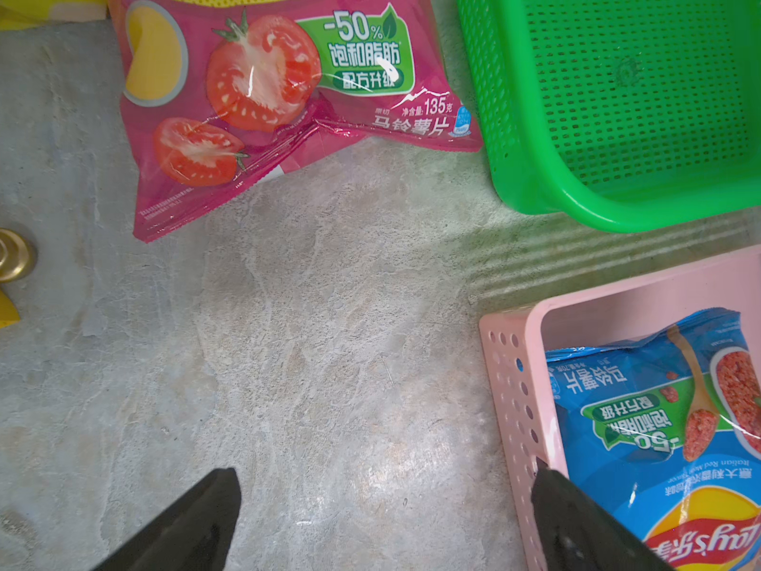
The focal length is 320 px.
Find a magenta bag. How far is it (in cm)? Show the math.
Location: (258, 86)
Edge pixels: (124, 121), (448, 86)
Size in pixels = √((448 - 124)² + (121 - 86)²) = 326 px
Real size ≈ 16.2 cm
Distance = focal length · real size / size in pixels = 320 · 16.2 / 326 = 15.9 cm
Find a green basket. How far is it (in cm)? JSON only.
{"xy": [661, 113], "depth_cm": 30.2}
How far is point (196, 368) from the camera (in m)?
0.216
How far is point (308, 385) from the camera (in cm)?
22.9
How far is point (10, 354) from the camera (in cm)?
19.6
